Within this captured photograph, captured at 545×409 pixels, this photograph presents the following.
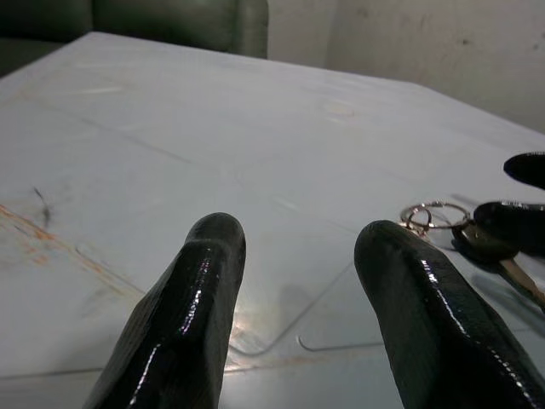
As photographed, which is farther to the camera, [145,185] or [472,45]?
[472,45]

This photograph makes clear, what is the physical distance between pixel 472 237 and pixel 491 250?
1.3 cm

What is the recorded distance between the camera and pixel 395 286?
0.258 ft

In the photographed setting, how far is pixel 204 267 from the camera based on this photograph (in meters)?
0.070

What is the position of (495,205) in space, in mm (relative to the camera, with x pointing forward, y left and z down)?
(202, -129, 1)

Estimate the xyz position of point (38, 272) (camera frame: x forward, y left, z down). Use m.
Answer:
(0.147, 0.101, 0.029)

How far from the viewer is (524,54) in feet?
2.683

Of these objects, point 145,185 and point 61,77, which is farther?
point 61,77

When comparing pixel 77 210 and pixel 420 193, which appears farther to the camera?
pixel 420 193

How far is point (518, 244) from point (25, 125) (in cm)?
35.2

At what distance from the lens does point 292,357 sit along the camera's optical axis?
131mm

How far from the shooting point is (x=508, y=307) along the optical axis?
17.5 centimetres

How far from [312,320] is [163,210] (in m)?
0.107

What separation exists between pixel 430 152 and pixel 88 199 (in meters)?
0.338

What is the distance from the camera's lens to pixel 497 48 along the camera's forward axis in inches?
33.64

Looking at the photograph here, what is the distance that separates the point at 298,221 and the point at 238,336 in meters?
0.094

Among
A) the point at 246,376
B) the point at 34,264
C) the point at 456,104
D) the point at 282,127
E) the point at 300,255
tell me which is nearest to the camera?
the point at 246,376

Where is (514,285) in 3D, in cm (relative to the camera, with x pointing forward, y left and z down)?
(19.2, -13.4, 4.6)

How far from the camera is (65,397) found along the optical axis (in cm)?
10.6

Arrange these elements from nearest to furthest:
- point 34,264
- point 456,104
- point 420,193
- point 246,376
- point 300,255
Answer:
point 246,376, point 34,264, point 300,255, point 420,193, point 456,104

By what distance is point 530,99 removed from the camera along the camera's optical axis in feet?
2.659

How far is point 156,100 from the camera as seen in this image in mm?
380

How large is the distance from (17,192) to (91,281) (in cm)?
8.8
